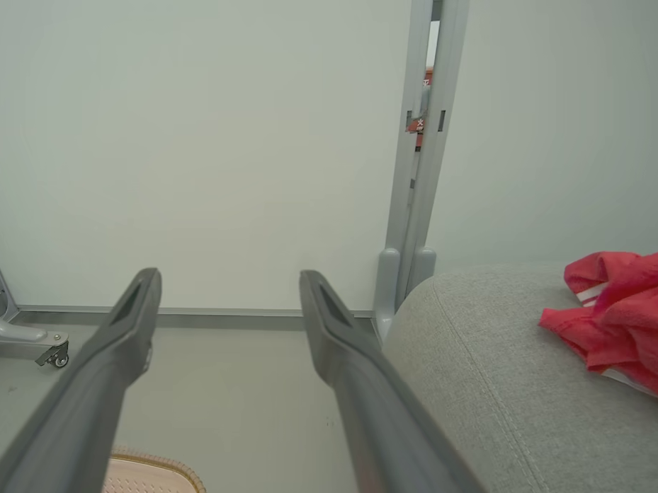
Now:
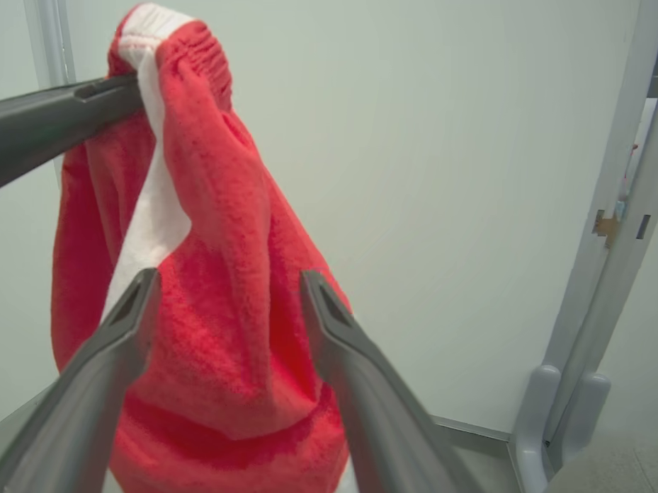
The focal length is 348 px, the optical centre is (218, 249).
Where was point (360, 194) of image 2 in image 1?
[222, 123]
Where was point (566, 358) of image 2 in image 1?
[402, 240]
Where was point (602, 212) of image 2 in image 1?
[410, 113]
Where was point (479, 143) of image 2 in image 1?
[311, 64]
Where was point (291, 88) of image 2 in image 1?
[140, 23]
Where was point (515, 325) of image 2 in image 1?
[361, 220]
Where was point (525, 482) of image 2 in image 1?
[384, 343]
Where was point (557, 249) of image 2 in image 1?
[382, 150]
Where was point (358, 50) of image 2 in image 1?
out of view
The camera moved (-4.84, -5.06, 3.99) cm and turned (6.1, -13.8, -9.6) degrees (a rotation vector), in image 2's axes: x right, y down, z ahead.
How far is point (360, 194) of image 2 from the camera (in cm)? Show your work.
Same point in image 1: (222, 123)
Lens distortion: small
Without the rotation = (222, 123) rotated by (-6.1, 13.8, 9.6) degrees = (324, 169)
Disparity in x = 324 - 360 = -36 px
Pixels from centre = 324 - 218 = 106 px
Depth = (focal length * move right - pixels from centre * move ahead) / disparity = (348 * (-4.84) - 106 * 3.99) / (-36) = (-1684.32 - 422.94) / (-36) = -2107.26 / (-36) = 58.5 cm
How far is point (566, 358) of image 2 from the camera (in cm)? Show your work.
Same point in image 1: (402, 240)
Lens distortion: too large to triangulate
Estimated depth ≈ 52.0 cm
